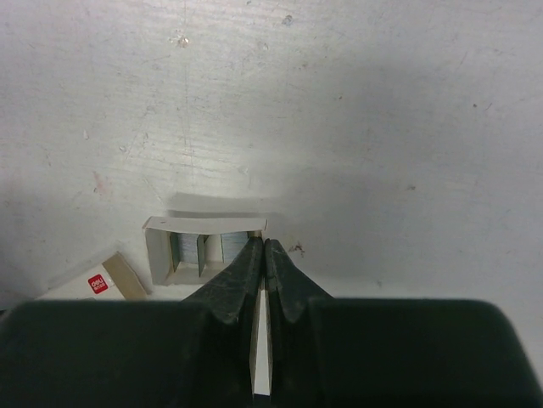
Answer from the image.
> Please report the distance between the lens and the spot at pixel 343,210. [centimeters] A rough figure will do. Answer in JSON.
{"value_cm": 16}
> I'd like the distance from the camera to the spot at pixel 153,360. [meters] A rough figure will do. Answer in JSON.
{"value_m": 0.03}
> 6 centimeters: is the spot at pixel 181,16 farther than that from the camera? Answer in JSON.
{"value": true}
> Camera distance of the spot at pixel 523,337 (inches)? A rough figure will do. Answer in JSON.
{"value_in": 7}
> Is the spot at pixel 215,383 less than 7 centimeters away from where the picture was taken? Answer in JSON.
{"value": true}
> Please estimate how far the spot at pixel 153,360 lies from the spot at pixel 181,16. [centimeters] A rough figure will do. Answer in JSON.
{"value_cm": 14}
